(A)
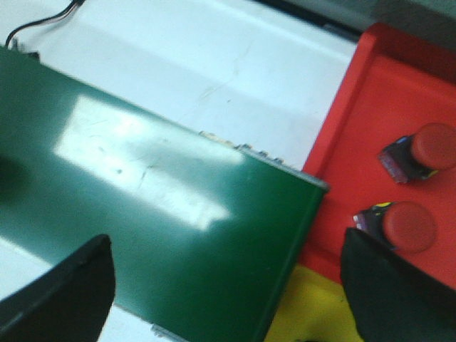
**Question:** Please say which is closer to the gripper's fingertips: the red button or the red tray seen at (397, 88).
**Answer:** red button

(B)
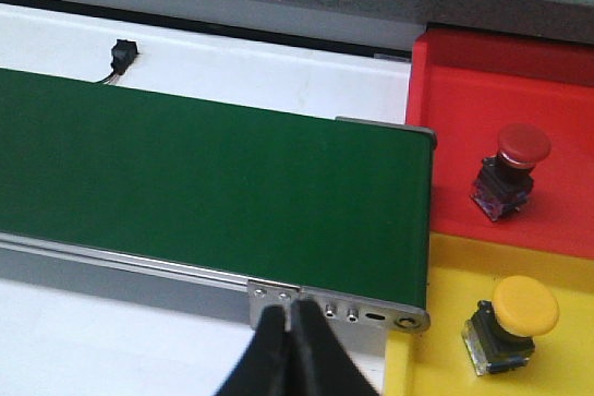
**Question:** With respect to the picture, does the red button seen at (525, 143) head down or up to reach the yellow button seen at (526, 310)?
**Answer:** down

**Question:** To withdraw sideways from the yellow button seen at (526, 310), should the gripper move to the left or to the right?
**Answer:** left

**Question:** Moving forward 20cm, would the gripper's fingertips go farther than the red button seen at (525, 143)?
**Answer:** no

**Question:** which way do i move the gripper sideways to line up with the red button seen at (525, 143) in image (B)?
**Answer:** right

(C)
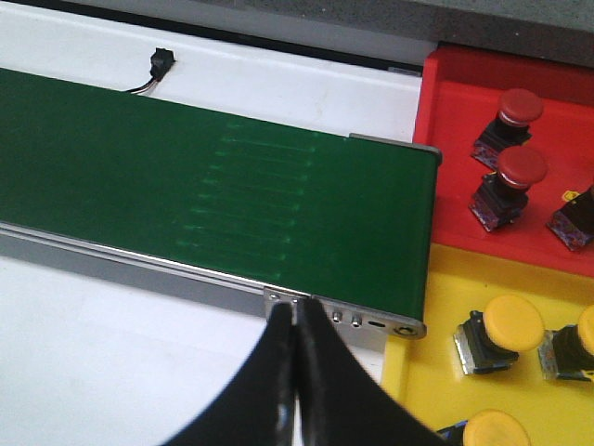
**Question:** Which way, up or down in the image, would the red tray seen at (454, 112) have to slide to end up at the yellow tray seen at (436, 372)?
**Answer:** down

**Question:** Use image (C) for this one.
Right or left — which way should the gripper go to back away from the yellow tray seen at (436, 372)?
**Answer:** left

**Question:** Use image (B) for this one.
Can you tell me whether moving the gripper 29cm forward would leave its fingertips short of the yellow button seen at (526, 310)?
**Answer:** no

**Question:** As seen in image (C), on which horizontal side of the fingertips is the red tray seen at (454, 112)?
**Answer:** right

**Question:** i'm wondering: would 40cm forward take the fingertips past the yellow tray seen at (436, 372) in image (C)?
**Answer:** yes

